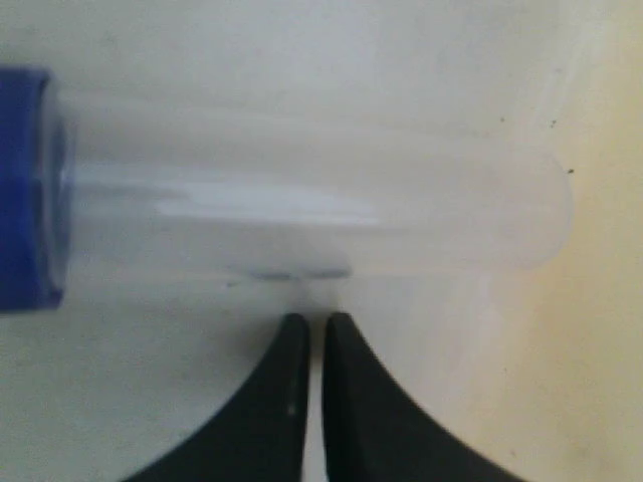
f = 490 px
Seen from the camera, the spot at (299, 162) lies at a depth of 10 cm.
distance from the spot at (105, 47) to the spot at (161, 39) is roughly 1 cm
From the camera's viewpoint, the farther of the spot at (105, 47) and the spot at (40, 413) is the spot at (40, 413).
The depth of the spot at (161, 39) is 8 cm.
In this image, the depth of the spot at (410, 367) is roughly 14 cm.
